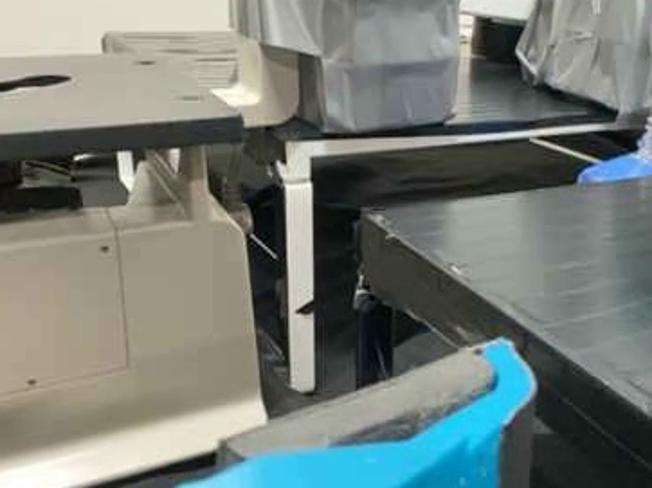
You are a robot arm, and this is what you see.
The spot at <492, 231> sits 29 centimeters from the camera.
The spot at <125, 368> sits 40 centimeters from the camera.
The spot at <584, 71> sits 50 centimeters from the camera.
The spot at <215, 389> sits 42 centimeters from the camera.
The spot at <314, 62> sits 41 centimeters from the camera.
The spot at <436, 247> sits 27 centimeters from the camera.
